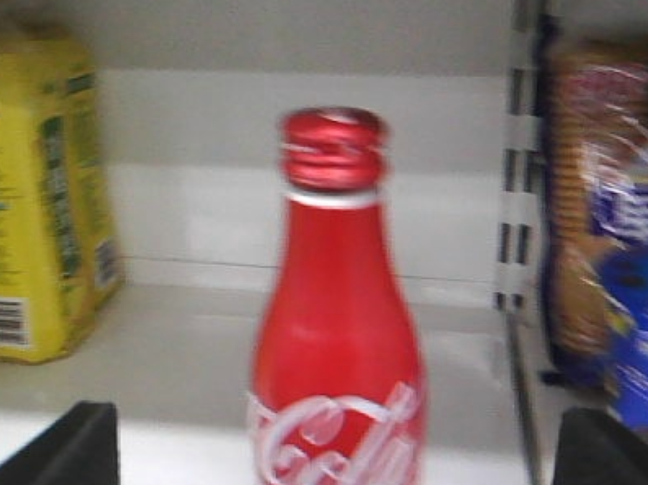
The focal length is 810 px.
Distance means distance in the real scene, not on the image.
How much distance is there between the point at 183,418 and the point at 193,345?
8.2 cm

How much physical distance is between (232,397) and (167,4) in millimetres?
245

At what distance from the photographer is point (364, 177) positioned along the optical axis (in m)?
0.21

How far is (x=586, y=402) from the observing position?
429 mm

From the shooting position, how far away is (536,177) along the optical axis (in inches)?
20.21

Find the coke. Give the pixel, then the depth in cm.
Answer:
[333,436], 22.0 cm

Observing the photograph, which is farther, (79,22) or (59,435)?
(79,22)

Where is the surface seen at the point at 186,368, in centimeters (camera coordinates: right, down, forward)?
(-7.9, 7.2, 46.7)

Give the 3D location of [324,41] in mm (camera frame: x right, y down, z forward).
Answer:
(0, -123, 499)

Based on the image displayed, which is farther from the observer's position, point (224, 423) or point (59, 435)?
point (224, 423)

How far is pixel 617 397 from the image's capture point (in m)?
0.32

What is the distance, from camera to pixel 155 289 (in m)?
0.57

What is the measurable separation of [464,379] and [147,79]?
273 millimetres

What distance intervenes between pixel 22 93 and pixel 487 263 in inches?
11.89

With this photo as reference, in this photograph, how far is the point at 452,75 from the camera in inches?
19.50

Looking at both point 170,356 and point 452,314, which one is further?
point 452,314

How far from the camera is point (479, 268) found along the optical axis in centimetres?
54.1

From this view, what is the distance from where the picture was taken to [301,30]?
49.9 centimetres
